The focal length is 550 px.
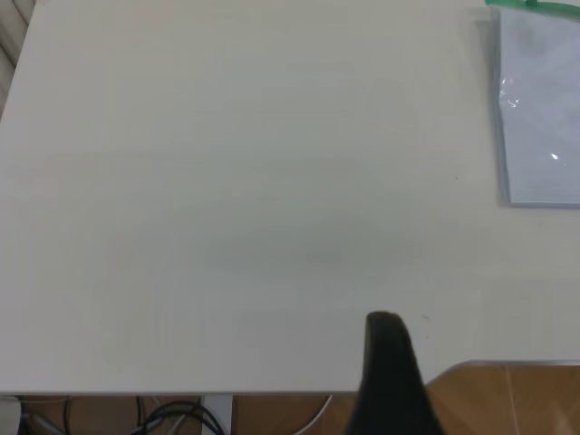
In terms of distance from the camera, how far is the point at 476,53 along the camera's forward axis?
56.6cm

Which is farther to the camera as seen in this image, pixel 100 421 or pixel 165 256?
pixel 100 421

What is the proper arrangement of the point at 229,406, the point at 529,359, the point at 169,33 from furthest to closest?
the point at 229,406
the point at 169,33
the point at 529,359

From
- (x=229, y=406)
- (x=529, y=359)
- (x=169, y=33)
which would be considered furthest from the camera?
(x=229, y=406)

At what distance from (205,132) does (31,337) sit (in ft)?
0.760

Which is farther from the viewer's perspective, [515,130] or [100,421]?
[100,421]

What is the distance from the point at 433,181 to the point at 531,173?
89mm

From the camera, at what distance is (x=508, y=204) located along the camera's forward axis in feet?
1.618

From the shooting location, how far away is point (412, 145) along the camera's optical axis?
0.521m

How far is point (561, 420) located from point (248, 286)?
3.157 ft

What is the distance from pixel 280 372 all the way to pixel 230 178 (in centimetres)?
18.0

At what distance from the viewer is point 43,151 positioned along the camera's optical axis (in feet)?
1.704

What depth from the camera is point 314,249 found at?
47.6cm

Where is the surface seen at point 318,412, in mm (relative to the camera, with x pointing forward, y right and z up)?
(1155, 46, -391)

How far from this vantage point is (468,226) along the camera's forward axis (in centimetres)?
48.5

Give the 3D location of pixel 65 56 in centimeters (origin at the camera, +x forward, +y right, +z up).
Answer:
(56.8, -23.3, 17.0)

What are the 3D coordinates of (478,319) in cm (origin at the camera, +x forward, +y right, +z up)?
(44.9, 14.6, -7.7)

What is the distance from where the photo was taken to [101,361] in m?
0.437

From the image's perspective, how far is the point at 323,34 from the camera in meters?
0.578

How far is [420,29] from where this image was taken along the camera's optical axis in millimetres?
580

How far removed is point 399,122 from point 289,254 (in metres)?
0.171

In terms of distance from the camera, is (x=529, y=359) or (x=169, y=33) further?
(x=169, y=33)

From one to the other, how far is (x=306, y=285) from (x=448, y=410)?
82.8 centimetres
